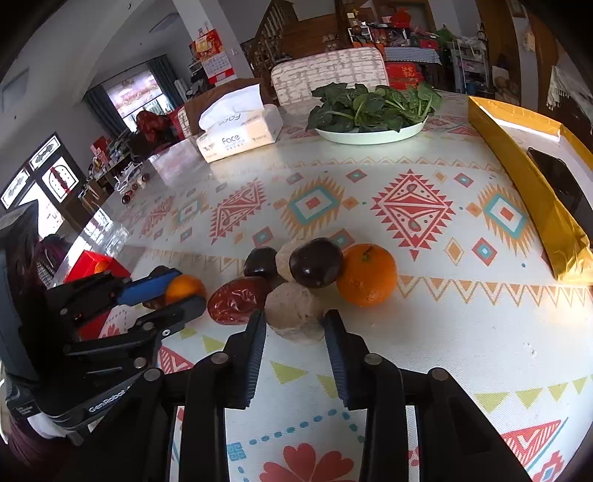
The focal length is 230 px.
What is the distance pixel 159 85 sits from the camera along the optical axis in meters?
4.344

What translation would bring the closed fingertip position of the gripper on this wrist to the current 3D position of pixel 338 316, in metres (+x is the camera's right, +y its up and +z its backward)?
(0.021, 0.007, 0.023)

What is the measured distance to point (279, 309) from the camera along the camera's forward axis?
0.365 ft

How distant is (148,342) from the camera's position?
0.103 m

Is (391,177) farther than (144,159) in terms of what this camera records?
No

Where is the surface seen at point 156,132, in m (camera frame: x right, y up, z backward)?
(-2.145, 1.956, -2.734)

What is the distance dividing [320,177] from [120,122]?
6.273m

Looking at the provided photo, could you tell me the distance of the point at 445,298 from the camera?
0.376 feet

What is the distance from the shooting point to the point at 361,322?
0.126 meters

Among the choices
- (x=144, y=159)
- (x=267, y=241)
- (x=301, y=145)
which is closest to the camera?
(x=267, y=241)

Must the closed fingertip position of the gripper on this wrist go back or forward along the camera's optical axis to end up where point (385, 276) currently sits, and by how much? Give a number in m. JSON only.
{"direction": "back", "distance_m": 0.018}

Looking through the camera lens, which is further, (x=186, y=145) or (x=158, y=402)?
(x=186, y=145)

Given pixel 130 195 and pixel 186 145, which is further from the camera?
pixel 186 145

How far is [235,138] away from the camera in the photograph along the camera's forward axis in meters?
0.334

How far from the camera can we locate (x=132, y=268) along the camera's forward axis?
25.5 cm

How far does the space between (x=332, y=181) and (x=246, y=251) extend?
11.1 cm

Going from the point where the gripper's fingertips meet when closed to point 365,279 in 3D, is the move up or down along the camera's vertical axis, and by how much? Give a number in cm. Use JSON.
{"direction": "up", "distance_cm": 2.4}

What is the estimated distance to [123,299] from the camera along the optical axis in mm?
135

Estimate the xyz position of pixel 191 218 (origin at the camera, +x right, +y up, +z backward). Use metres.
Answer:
(-0.132, 0.049, -0.274)

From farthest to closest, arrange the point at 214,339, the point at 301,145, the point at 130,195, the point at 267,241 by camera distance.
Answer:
the point at 130,195
the point at 301,145
the point at 267,241
the point at 214,339

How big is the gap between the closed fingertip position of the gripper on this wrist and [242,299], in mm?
33

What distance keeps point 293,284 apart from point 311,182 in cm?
14.8

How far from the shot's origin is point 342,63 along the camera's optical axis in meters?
0.552

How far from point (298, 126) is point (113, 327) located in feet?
1.393

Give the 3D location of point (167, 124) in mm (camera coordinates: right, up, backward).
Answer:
(-1994, 2093, -2786)

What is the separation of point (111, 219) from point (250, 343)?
62.4 cm
